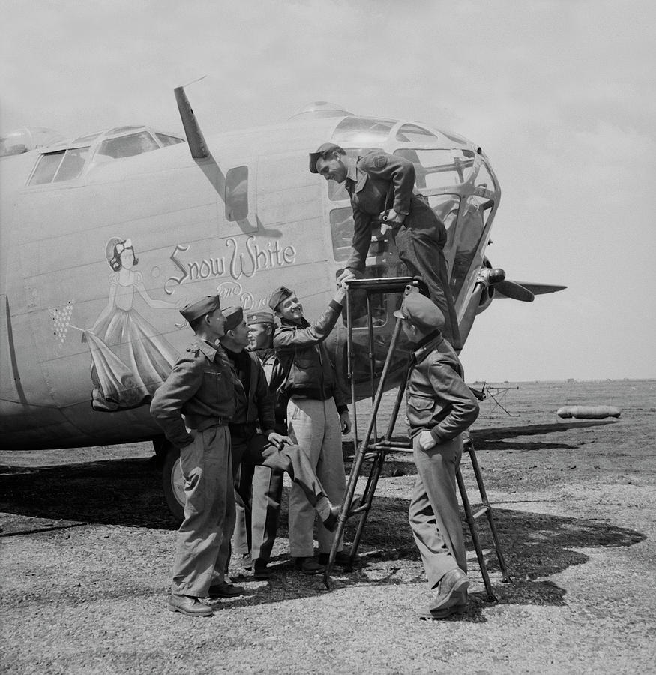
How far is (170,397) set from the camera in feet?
16.6

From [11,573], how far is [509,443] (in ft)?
42.3

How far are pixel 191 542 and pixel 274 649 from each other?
3.72ft

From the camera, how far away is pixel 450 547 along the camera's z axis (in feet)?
16.0

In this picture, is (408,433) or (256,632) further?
(408,433)

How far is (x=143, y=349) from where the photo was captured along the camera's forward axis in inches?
299

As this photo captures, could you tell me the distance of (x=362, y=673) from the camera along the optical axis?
151 inches

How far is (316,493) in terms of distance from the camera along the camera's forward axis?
5.64 m

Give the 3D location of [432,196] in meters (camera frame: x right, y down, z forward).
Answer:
(1.01, -1.36, 6.93)

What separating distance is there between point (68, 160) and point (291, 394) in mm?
4395

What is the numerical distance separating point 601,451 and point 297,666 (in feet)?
40.5

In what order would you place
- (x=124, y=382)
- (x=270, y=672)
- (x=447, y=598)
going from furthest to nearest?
(x=124, y=382), (x=447, y=598), (x=270, y=672)

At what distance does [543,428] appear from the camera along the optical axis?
68.6ft

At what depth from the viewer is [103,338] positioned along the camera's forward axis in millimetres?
7777

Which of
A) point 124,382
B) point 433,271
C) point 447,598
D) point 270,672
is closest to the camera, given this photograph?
point 270,672

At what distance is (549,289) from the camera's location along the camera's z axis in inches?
936

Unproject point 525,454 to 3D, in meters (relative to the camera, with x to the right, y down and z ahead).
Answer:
(4.05, 2.39, 14.73)

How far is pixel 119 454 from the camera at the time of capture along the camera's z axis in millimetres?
17125

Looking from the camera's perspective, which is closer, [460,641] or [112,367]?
[460,641]

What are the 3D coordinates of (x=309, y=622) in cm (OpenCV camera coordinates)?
(-12, 186, 469)

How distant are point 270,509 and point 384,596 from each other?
1.31 meters

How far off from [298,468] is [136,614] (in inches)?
63.5
